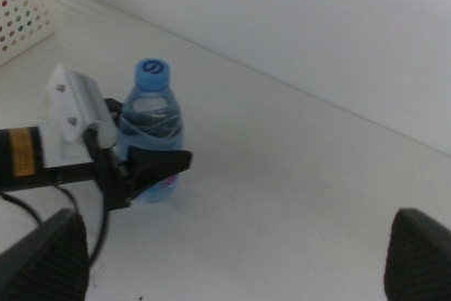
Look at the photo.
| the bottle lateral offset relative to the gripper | 62 millimeters left |
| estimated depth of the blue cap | 434 millimeters |
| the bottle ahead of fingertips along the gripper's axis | 329 millimeters |
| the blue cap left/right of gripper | left |
